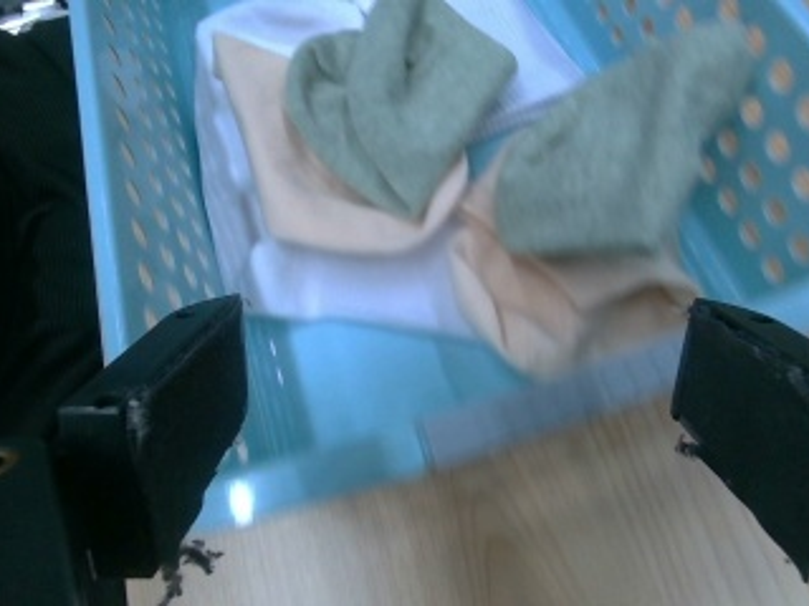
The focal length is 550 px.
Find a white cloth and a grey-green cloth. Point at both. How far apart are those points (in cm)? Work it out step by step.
White cloth: pixel (302, 284), depth ~ 21.3 cm
Grey-green cloth: pixel (393, 87), depth ~ 21.4 cm
Difference across the image ~ 8.5 cm
Depth difference = 21.4 - 21.3 = 0.1 cm
Distance = sqrt(difference across the image**2 + depth difference**2) = sqrt(8.5**2 + 0.1**2) = 8.5 cm
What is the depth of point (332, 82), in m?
0.221
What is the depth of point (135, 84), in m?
0.201
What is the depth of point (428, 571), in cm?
18.4
